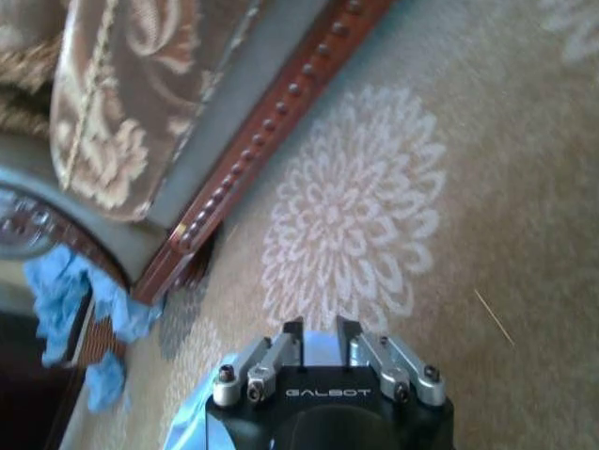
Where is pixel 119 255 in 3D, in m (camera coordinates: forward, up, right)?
(0.828, -0.062, -0.487)

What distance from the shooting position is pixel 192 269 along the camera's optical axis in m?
0.957

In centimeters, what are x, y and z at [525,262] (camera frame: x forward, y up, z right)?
(34.9, -3.2, 26.1)

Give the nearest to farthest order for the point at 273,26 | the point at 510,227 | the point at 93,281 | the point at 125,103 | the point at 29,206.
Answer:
the point at 510,227
the point at 125,103
the point at 273,26
the point at 29,206
the point at 93,281

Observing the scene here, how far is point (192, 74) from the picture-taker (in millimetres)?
487

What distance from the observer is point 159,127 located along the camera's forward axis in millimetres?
533

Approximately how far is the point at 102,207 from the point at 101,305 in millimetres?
676

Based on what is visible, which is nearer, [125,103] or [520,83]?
[520,83]

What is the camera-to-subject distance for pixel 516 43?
43.4 cm

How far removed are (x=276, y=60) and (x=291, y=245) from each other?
0.941 ft

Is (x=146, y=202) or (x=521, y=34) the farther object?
(x=146, y=202)

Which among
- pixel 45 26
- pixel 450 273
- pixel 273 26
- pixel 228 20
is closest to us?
pixel 450 273

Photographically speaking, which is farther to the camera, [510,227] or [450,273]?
[450,273]

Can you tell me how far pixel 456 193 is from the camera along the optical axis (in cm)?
43.5

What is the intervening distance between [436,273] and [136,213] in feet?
1.934

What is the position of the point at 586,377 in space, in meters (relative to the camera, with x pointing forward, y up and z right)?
(0.287, -0.109, 0.274)

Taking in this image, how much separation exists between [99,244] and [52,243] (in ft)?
0.357

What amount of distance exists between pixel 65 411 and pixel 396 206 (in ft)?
6.468

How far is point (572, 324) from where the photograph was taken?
0.304 metres

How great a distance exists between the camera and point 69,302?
1.269 meters

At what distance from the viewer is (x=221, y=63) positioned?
1.601ft

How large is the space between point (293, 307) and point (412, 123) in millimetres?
342

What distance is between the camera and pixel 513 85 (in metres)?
0.419
